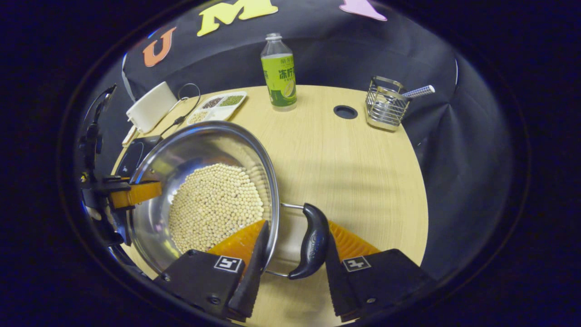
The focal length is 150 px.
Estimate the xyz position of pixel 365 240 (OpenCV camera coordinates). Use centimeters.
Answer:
(9.5, 10.7, 15.1)

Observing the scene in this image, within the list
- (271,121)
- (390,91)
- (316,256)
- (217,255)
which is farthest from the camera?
(271,121)

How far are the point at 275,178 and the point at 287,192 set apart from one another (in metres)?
0.075

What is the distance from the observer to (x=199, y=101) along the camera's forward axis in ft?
1.405

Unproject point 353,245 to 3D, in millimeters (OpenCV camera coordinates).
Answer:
(46, 66, 87)

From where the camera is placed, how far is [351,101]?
327 mm

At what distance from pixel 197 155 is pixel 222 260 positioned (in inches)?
8.69

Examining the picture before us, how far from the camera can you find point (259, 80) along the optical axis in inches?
19.28

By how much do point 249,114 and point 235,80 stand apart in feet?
1.139

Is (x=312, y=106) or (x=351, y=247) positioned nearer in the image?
(x=351, y=247)

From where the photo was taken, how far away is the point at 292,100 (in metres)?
0.299

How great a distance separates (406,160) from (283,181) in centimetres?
22.8

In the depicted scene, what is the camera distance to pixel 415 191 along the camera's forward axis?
0.175m

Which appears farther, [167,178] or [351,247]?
[167,178]

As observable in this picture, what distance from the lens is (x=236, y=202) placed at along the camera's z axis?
7.62 inches

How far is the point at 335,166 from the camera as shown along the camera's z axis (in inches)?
8.68

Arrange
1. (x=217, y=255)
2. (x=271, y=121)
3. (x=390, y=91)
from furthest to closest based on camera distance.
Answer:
(x=271, y=121), (x=390, y=91), (x=217, y=255)

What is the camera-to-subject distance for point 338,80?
0.442 meters

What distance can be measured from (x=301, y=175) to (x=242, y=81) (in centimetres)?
55.5

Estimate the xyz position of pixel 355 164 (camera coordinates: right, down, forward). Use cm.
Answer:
(10.2, -0.6, 21.9)

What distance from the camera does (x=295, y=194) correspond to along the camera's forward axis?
20.2 cm

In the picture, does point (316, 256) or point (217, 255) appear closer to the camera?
point (217, 255)

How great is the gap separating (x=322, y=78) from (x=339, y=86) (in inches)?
2.96
